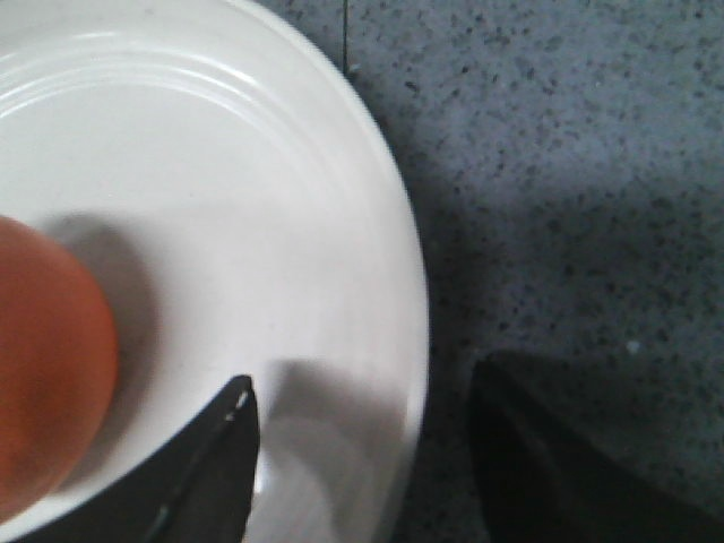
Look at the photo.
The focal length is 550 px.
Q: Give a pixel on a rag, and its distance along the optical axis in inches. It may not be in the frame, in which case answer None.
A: None
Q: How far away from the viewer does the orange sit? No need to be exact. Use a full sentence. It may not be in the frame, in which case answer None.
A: The distance between the lens and the orange is 4 inches.
